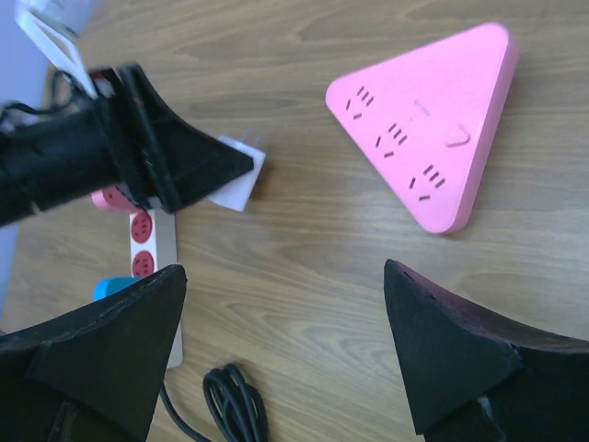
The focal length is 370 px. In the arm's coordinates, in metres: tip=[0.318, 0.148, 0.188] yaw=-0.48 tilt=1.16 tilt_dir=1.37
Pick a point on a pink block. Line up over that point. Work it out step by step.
Pink block: pixel (420, 110)
Spot straight below the gripper: (401, 283)
Gap right in the image: about 0.034 m
Gap up in the image: about 0.114 m
Image right, in the arm's axes = (cos(yaw), sin(yaw)) = (cos(-0.48), sin(-0.48)) = (0.887, -0.462)
Image up, in the arm's axes = (-sin(yaw), cos(yaw)) = (0.462, 0.887)
Move = gap right * image right + gap up * image up = 0.034 * (0.887, -0.462) + 0.114 * (0.462, 0.887) = (0.083, 0.085) m
New position = tip + move = (0.318, 0.148) + (0.083, 0.085) = (0.401, 0.233) m
Distance to move = sqrt(0.083^2 + 0.085^2) = 0.119 m
Already lined up (within 0.02 m)? 0.119 >= 0.02, so no
